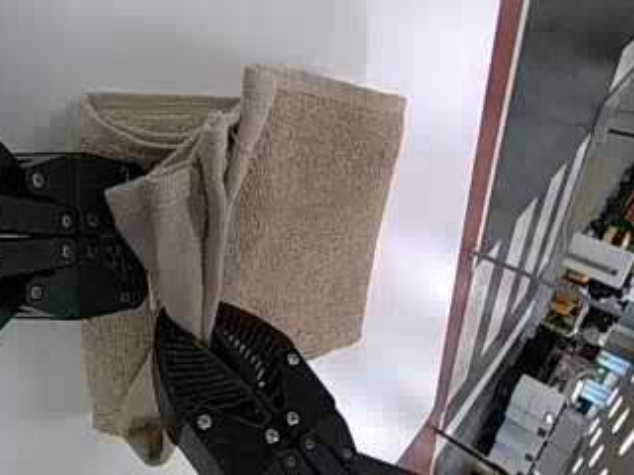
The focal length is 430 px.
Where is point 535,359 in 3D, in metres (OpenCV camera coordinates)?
(4.018, 2.240, 7.900)

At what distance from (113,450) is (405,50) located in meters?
0.341

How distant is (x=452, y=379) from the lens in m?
4.694

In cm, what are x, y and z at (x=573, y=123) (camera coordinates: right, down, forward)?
(277.5, -123.5, 464.2)

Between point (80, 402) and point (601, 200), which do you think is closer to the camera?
point (80, 402)

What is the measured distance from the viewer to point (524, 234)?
188.09 inches

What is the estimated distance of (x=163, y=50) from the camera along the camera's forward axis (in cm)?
18.9

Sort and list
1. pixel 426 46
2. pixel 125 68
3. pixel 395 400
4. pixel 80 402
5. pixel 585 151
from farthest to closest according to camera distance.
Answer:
1. pixel 585 151
2. pixel 395 400
3. pixel 426 46
4. pixel 80 402
5. pixel 125 68

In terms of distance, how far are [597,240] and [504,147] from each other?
505.8cm

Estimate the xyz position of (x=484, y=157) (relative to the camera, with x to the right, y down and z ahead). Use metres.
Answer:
(1.163, -0.559, 2.991)

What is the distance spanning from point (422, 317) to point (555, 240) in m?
6.714

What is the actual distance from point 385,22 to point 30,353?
0.954 ft

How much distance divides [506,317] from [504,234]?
2063 millimetres

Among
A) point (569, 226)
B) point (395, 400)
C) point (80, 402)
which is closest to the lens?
point (80, 402)

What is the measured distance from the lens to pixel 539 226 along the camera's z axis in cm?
526.2

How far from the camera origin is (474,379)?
5.671m

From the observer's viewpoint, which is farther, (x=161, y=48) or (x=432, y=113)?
(x=432, y=113)

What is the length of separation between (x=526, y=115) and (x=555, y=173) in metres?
1.850

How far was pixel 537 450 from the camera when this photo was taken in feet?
24.690

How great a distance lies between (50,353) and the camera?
0.202 metres

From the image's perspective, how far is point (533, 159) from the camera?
12.985 ft

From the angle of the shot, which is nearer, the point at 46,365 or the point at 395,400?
the point at 46,365

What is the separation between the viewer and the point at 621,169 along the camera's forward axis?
7.873 m
